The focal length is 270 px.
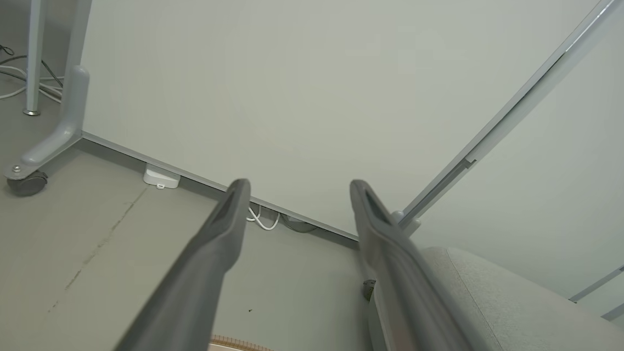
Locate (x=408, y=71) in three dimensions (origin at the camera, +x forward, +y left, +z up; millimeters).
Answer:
(644, -235, 254)

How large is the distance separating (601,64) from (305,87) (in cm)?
76.5

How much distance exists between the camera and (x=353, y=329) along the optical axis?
2.442 ft

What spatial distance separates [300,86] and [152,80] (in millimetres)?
347

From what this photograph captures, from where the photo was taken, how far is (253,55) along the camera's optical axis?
23.60 inches

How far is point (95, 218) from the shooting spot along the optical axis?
60.1 cm

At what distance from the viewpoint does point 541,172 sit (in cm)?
84.6

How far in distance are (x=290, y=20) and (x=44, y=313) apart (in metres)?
0.713

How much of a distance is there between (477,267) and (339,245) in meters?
0.480

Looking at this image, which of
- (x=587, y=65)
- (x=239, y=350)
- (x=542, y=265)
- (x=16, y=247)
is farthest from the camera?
(x=542, y=265)

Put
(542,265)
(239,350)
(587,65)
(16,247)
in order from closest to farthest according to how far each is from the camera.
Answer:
1. (239,350)
2. (16,247)
3. (587,65)
4. (542,265)

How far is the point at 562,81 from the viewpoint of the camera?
678mm

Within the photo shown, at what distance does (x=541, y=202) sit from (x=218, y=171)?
108.6 centimetres

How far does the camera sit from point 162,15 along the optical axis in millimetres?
542

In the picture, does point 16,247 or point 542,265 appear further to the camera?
point 542,265

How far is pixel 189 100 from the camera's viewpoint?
645 mm

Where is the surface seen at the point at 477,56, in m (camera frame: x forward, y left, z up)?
(0.634, -0.401, 0.288)

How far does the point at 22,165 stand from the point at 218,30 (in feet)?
1.650

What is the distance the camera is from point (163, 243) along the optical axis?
0.647m

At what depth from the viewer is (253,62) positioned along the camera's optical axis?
0.608m

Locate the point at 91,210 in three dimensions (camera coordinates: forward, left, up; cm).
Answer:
(61.1, 51.4, -8.2)

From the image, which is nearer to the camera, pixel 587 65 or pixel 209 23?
pixel 209 23

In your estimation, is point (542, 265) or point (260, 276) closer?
point (260, 276)
